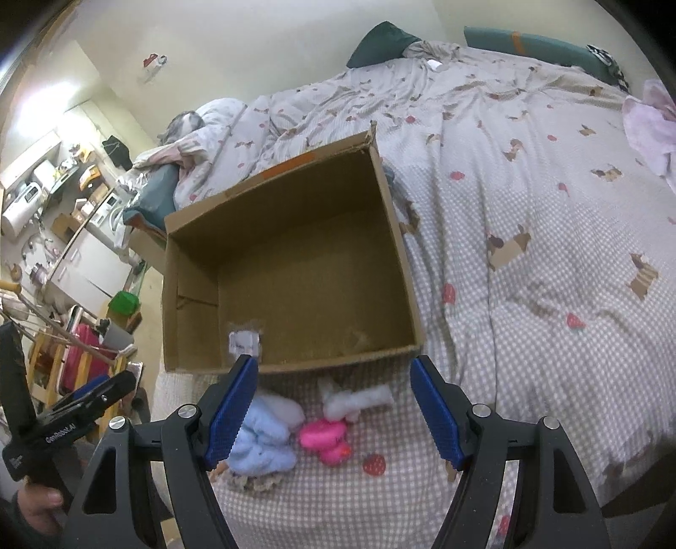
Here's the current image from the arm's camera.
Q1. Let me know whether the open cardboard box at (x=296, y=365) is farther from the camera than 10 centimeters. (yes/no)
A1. Yes.

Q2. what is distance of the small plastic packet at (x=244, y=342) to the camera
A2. 32.8 centimeters.

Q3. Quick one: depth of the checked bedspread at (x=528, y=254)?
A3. 23.1 centimeters.

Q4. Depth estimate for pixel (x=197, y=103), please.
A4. 119.1 centimeters.

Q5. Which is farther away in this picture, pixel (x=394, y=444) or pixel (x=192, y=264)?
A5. Pixel (x=192, y=264).

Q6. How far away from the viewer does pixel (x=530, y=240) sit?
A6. 23.3 centimeters.

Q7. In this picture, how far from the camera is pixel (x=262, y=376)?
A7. 29.0 centimeters.

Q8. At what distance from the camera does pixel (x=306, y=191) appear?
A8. 27.0 centimeters.

